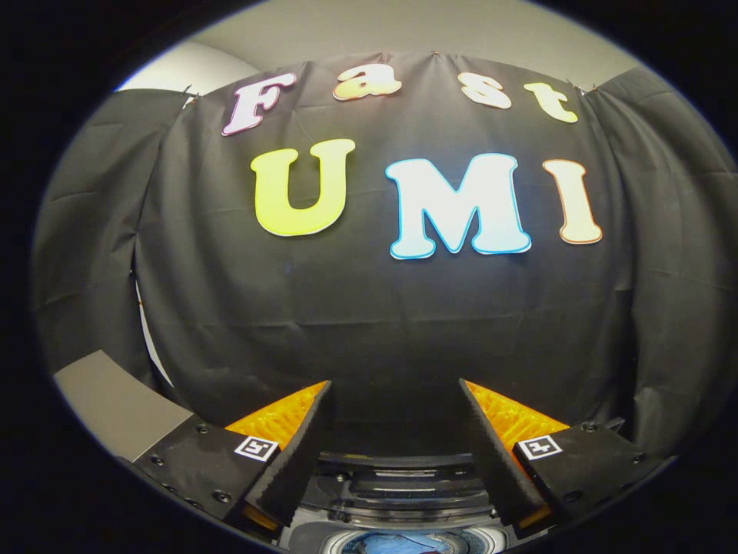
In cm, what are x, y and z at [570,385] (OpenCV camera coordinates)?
(63.4, 39.9, 53.5)

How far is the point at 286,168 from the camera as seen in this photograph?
0.651 m

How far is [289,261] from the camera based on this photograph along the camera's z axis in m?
0.672

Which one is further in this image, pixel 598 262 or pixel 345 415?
pixel 345 415

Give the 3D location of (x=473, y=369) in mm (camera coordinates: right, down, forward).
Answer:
(278, 287, 593)

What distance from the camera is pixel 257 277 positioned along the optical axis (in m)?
0.679

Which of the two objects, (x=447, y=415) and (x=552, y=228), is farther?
(x=447, y=415)

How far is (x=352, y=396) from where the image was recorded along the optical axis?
674 mm

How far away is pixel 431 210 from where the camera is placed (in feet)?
1.917

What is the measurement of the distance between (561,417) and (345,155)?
1.206m

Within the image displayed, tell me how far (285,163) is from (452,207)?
0.499 metres

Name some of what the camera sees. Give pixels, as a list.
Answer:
- flat angular mounting block [197, 469]
- square black-and-white marker tag [256, 448]

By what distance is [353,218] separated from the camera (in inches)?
24.96

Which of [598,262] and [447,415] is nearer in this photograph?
[598,262]

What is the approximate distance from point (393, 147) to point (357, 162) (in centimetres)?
10.9

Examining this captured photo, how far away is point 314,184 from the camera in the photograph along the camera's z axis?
0.647 metres

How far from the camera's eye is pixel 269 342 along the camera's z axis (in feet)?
2.257

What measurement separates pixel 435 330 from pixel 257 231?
23.07 inches
